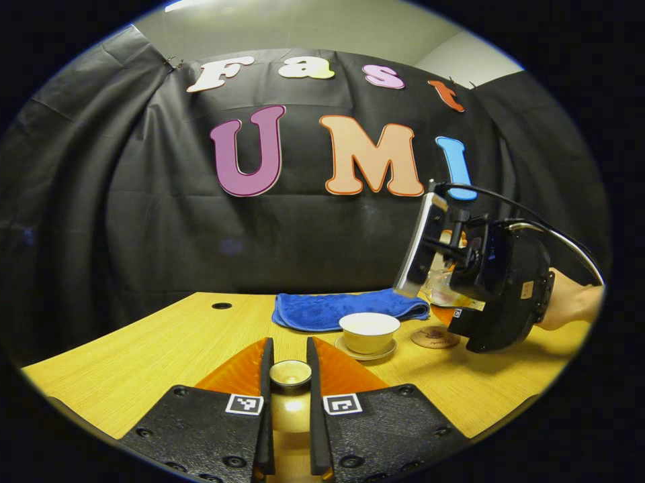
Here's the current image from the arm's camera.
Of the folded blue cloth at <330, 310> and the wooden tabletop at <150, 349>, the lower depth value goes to the wooden tabletop.
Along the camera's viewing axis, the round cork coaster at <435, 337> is 0.288 m out.
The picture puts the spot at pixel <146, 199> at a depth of 0.493 m.
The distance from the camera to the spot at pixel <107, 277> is 0.389 m.
